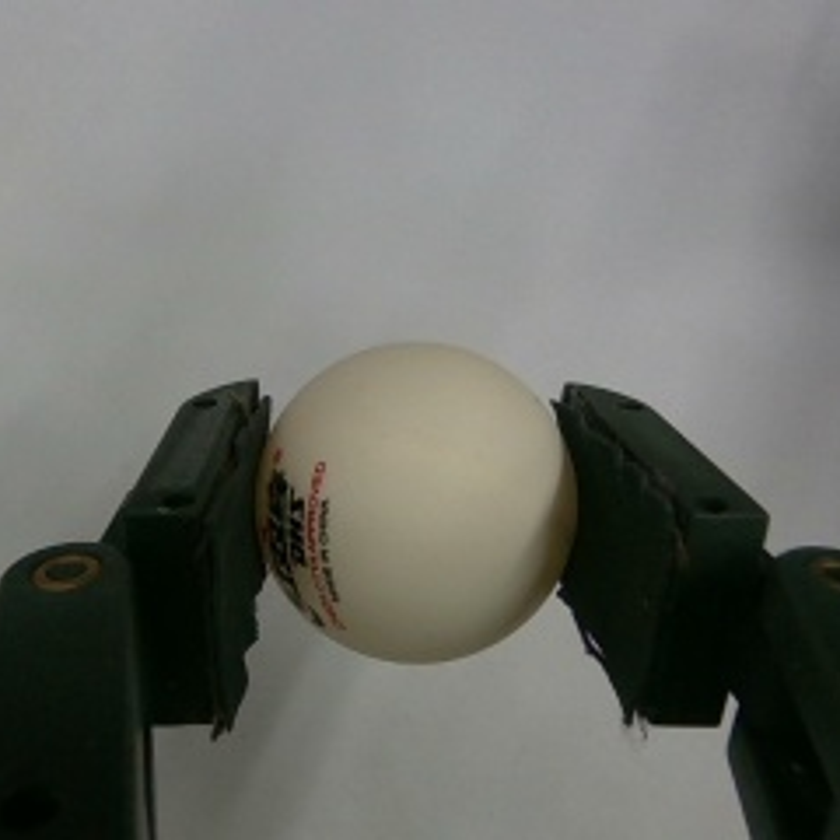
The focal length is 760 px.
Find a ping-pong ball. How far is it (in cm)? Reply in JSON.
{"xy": [414, 477], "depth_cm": 7.2}
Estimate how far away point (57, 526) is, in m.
0.175
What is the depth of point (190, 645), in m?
0.069
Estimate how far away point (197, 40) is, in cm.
21.3
